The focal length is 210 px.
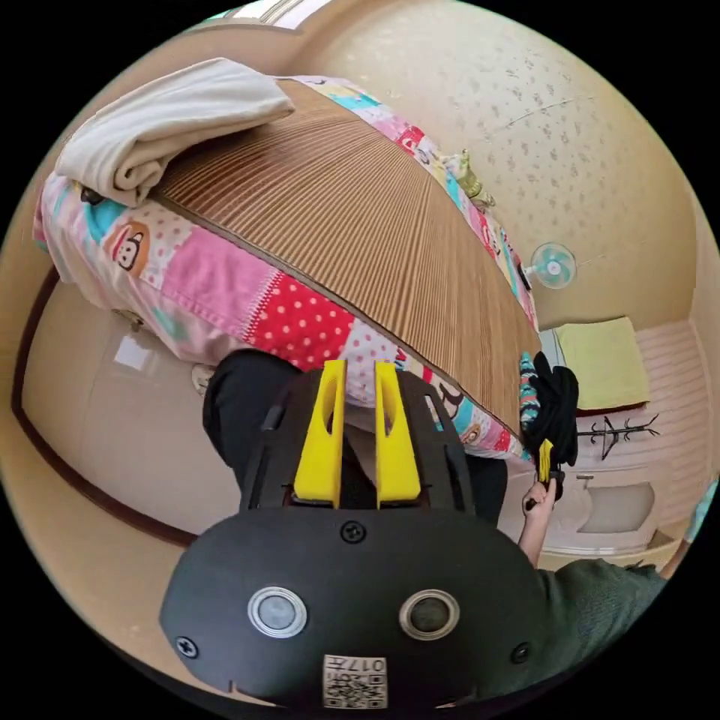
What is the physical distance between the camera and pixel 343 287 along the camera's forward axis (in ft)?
0.995

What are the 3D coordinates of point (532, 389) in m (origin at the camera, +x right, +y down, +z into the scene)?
(0.731, 0.097, 0.741)

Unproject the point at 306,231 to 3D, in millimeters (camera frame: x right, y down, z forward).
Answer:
(-91, -211, 281)

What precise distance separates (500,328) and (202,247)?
922 mm

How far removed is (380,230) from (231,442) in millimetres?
467

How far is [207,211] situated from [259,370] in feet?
0.781

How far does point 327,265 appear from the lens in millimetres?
294

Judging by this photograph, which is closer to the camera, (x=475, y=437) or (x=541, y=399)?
(x=475, y=437)

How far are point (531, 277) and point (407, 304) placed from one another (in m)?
1.893

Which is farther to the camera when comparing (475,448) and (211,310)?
(475,448)

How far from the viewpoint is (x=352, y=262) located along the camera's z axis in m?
0.325

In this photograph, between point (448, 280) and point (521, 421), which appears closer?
point (448, 280)

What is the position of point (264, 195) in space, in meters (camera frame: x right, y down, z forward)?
(-0.159, -0.272, 0.244)

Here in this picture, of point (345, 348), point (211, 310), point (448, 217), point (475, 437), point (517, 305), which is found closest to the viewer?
point (211, 310)

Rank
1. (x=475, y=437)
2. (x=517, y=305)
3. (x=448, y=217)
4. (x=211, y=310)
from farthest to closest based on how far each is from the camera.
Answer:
(x=517, y=305), (x=448, y=217), (x=475, y=437), (x=211, y=310)

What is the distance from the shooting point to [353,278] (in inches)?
12.59

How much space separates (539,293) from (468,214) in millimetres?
1535

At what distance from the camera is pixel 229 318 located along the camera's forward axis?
0.715 feet

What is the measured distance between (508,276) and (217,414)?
150.2cm

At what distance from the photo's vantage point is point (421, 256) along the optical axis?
1.523ft

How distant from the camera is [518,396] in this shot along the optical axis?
0.751 meters

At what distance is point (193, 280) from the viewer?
0.189 metres

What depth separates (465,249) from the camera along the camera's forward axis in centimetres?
68.4
